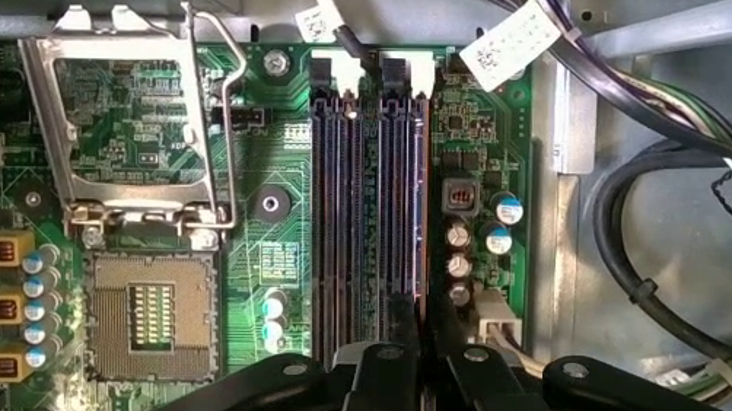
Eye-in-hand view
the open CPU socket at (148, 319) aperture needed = 4.1 cm
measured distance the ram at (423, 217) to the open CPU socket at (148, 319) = 9.5 cm
